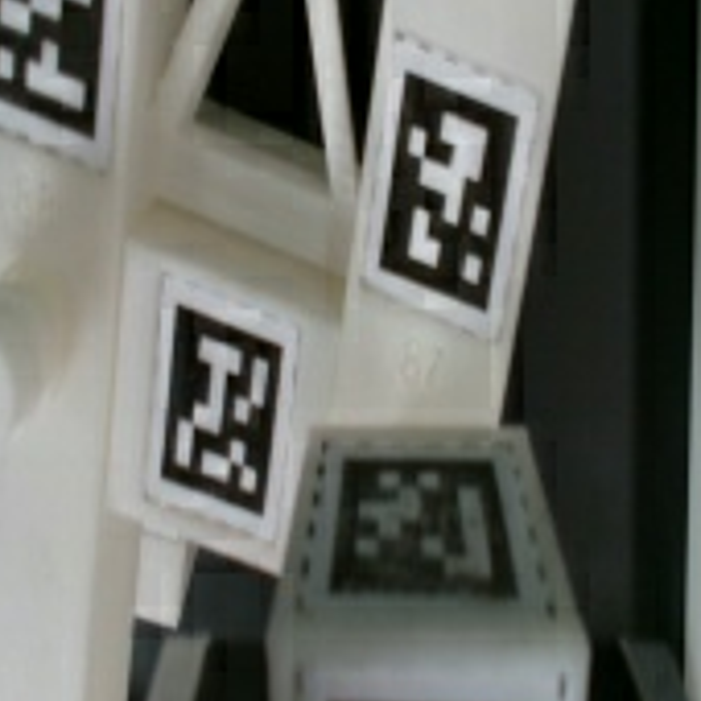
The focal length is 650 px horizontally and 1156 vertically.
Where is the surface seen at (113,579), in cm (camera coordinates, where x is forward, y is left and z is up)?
(14.2, 5.1, -2.8)

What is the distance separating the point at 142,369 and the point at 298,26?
0.100 meters

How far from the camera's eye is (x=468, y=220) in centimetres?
11.8

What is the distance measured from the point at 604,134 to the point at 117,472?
0.157 metres

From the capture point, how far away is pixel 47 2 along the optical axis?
0.116m

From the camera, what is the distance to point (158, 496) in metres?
0.130

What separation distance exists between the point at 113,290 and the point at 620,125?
0.519 feet

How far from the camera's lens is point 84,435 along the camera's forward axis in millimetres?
127

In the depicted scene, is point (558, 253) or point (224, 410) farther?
point (558, 253)

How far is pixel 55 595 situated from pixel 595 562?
17.7 centimetres

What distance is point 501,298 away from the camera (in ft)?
0.393

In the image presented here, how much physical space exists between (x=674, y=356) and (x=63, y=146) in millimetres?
190

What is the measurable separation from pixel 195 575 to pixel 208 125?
13.3cm

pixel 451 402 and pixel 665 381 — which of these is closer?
pixel 451 402

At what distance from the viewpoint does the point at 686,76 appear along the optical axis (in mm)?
202

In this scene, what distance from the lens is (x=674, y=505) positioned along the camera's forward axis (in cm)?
22.6

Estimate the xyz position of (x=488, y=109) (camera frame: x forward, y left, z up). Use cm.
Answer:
(11.5, -2.4, 2.4)

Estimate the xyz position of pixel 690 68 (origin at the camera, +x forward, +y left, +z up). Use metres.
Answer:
(0.202, -0.107, 0.050)

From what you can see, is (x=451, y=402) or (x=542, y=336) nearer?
(x=451, y=402)

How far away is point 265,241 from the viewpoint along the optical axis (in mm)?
129

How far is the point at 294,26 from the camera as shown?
0.667ft
